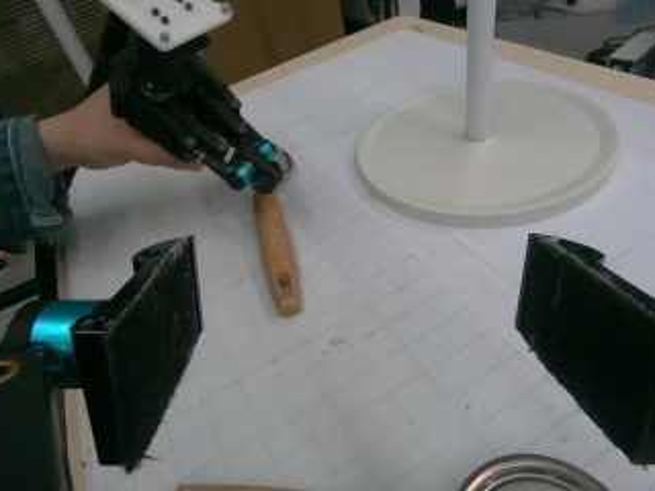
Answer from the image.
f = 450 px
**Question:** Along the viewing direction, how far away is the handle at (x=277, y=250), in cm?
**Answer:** About 31.6 centimeters.

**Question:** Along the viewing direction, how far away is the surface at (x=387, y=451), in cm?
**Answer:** About 22.2 centimeters.

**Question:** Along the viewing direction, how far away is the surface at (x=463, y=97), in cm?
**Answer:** About 43.9 centimeters.

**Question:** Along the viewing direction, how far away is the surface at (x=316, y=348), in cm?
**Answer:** About 27.4 centimeters.

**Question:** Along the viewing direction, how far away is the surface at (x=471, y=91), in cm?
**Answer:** About 35.2 centimeters.

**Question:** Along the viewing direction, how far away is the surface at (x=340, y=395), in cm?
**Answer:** About 24.9 centimeters.

